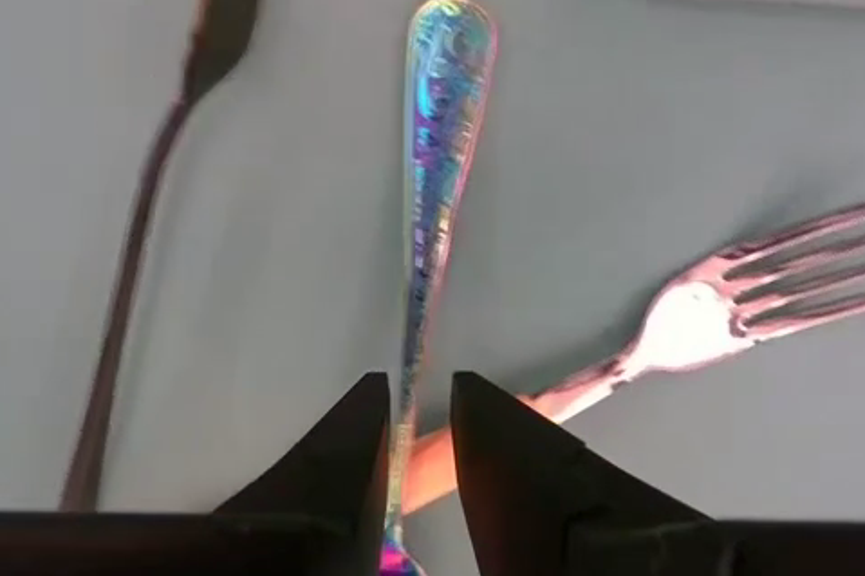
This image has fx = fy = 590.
Input: Does moving the iridescent utensil handle at pixel (432, 197) a short way to the left in the image take it farther from the silver fork at pixel (764, 288)?
Output: yes
Input: If the iridescent utensil handle at pixel (432, 197) is to end up where the silver fork at pixel (764, 288) is now, must it go right or left in the camera view?
Output: right
